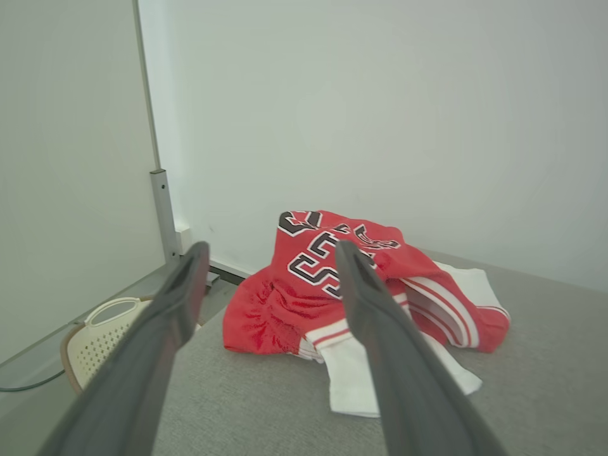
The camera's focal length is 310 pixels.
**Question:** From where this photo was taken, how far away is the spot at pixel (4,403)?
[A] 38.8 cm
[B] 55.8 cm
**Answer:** B

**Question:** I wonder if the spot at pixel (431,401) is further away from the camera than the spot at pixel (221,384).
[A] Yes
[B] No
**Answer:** B

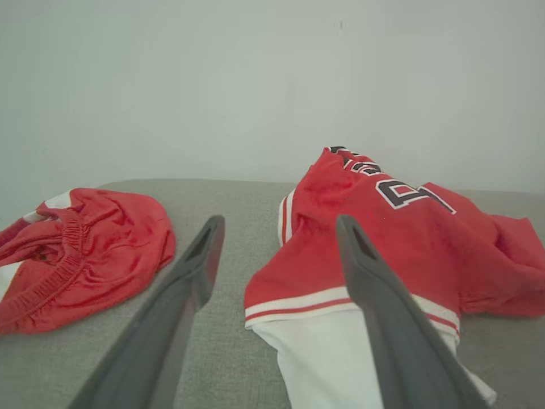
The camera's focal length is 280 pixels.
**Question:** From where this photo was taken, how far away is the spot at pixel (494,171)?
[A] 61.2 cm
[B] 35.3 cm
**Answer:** A

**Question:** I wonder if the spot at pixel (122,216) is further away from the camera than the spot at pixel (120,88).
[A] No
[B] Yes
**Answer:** A

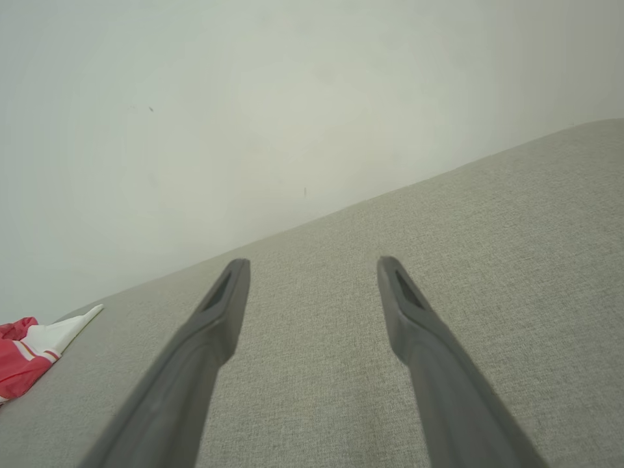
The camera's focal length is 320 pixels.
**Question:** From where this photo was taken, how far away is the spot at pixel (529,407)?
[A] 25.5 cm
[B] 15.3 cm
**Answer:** B

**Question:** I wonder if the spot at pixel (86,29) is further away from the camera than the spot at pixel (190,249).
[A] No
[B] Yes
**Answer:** A

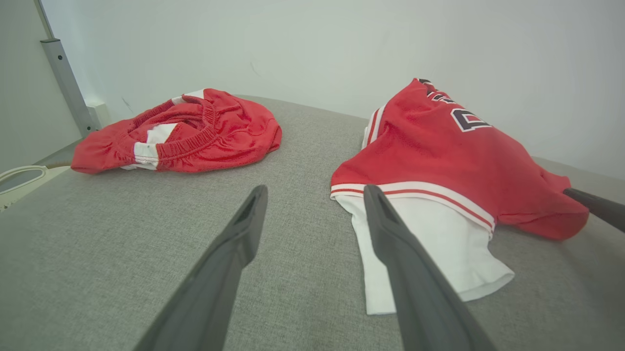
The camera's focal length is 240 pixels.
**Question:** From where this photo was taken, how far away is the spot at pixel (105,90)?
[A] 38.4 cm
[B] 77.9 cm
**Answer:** B

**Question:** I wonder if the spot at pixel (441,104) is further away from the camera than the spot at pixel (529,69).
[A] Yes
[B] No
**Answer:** B

